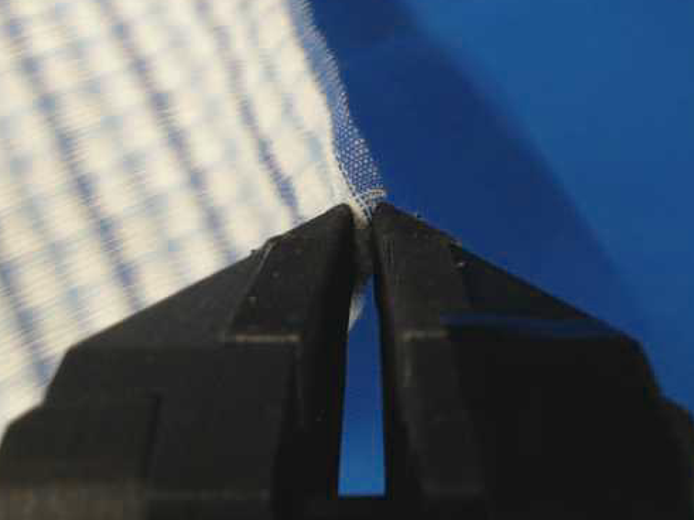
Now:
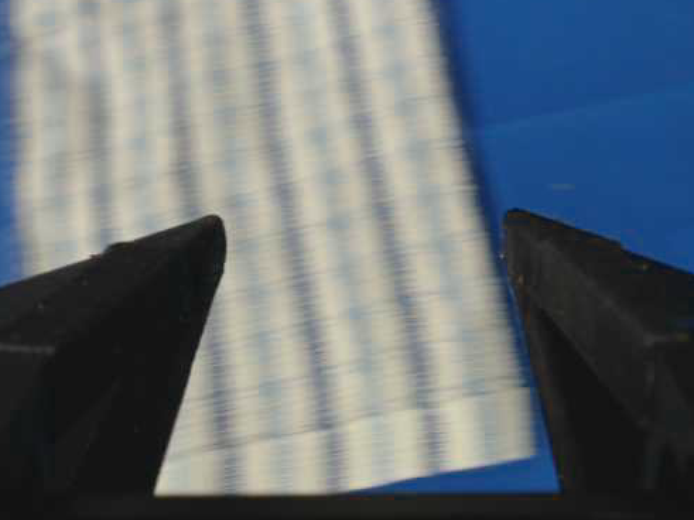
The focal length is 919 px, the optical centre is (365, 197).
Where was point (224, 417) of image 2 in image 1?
out of view
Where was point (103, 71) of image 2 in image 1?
out of view
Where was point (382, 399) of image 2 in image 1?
out of view
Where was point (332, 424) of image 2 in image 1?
out of view
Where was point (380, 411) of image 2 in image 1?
out of view
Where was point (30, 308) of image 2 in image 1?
on the gripper
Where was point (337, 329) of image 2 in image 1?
out of view
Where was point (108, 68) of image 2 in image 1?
out of view
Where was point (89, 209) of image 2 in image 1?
out of view
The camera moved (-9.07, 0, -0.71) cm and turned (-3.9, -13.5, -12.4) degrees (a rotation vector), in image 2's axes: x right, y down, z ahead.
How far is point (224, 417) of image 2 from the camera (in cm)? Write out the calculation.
Match in image 1: out of view, so can't triangulate
Estimated depth ≈ 24.8 cm
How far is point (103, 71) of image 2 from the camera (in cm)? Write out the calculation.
Match in image 1: out of view, so can't triangulate
Estimated depth ≈ 28.3 cm
